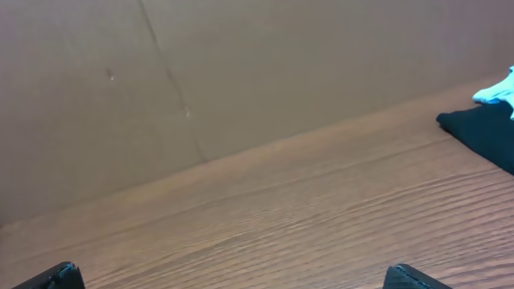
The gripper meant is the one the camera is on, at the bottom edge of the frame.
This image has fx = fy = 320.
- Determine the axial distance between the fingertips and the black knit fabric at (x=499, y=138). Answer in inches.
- 11.8in.
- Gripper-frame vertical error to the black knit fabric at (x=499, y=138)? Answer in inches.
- 2.5in down.
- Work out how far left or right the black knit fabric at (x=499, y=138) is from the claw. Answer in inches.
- 12.8in right.
